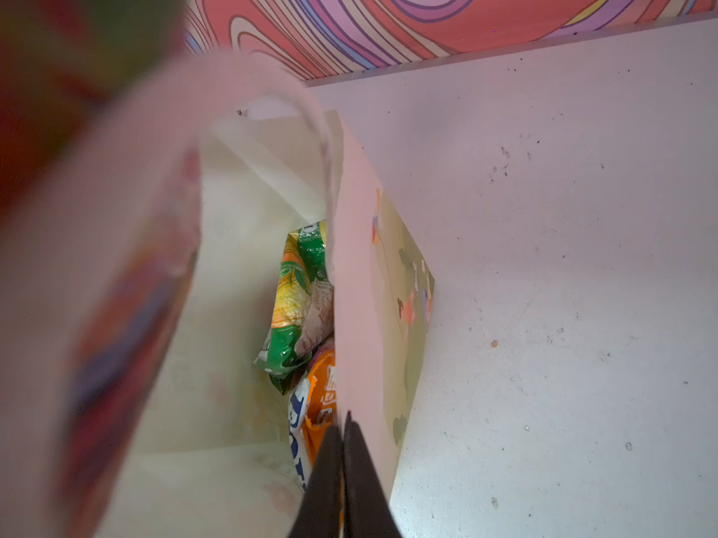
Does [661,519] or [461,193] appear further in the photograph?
[461,193]

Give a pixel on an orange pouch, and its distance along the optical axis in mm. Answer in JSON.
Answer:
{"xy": [320, 386], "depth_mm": 181}

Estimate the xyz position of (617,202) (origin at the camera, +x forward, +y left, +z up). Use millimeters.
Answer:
(353, -284, 68)

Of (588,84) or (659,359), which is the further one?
(588,84)

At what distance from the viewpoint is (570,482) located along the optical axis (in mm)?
287

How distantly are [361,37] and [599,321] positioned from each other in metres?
0.49

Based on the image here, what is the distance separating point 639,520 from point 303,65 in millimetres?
693

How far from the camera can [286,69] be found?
55.2cm

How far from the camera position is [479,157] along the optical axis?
0.41 metres

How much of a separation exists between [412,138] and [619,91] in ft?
0.82

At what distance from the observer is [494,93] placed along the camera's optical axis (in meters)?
0.44

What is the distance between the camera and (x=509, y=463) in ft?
0.99

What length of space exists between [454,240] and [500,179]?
96mm

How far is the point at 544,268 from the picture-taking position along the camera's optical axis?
34.8 centimetres

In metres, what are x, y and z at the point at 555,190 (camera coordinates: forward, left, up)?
(0.373, -0.231, 0.087)

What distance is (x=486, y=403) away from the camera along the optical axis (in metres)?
0.32

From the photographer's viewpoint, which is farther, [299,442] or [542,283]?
[542,283]

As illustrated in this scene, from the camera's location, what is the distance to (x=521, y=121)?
1.354 ft
